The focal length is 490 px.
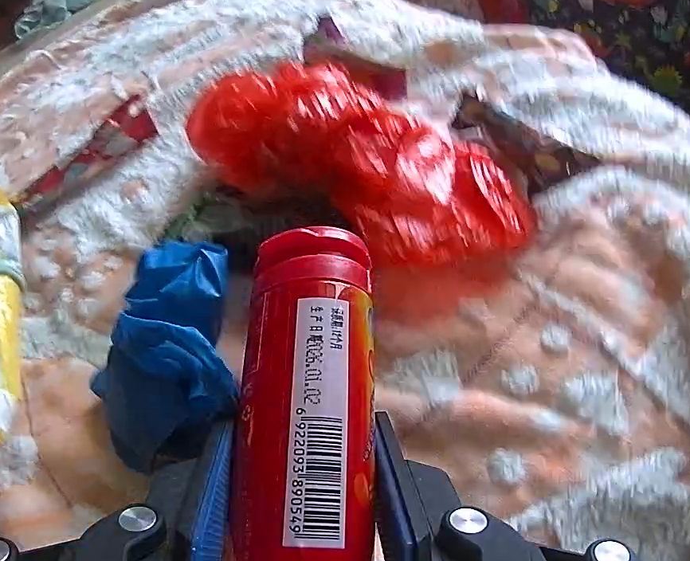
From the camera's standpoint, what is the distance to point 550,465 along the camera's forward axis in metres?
0.122

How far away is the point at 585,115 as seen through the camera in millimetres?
205

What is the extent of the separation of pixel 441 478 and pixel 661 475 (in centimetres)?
8.0

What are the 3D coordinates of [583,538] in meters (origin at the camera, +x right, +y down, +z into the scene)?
(0.068, 0.070, 0.111)

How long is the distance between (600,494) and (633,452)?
0.017 m

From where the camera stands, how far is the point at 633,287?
0.491ft

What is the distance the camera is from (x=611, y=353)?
137 mm

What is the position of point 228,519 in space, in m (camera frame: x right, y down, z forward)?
(-0.025, 0.052, 0.095)

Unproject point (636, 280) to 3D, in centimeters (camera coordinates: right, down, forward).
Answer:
(10.3, -0.1, 15.1)

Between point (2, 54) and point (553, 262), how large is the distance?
1415mm

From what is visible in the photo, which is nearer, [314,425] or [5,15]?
[314,425]

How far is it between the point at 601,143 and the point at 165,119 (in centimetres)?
23.9

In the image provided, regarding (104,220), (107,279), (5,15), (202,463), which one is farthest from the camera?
(5,15)

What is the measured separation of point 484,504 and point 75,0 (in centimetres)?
132.2

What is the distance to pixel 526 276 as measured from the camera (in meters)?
0.155

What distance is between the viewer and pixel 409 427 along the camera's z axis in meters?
0.133

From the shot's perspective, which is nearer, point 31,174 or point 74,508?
point 74,508

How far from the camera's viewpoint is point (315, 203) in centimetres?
17.2

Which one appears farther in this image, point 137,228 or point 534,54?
point 534,54

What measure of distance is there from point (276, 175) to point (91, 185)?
0.132 metres

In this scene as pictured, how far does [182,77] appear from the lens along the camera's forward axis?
30.0 cm

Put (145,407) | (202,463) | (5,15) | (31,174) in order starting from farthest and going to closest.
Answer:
(5,15) > (31,174) > (145,407) > (202,463)

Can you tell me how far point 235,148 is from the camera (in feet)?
0.617
